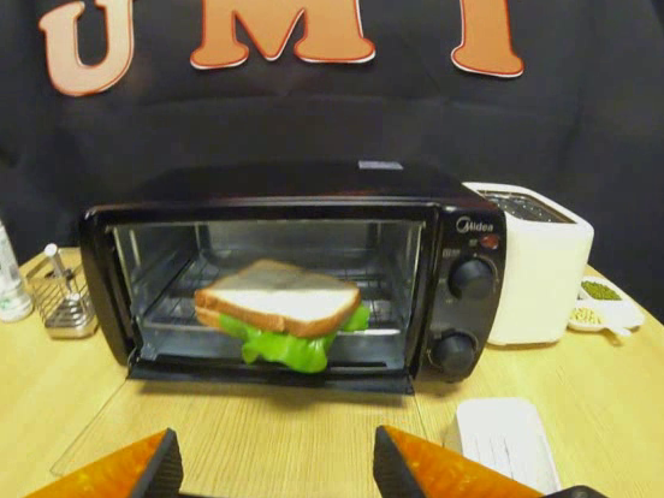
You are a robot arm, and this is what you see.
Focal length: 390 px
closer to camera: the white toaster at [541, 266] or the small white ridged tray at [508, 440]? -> the small white ridged tray
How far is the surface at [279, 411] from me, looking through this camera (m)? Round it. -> roughly 0.29 meters
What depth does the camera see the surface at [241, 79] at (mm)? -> roughly 646 millimeters
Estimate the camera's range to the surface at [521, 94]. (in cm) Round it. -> roughly 66 centimeters
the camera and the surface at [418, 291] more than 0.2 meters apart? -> yep
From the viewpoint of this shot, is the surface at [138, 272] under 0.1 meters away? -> nope
